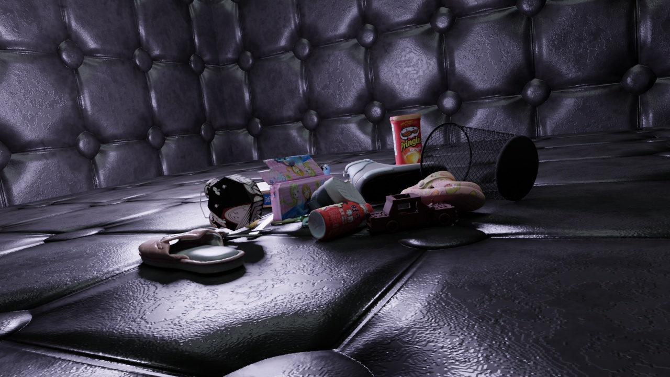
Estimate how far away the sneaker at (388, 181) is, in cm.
126.6
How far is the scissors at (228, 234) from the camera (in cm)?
102.4
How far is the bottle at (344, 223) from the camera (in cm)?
94.4
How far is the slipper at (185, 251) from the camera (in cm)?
85.6
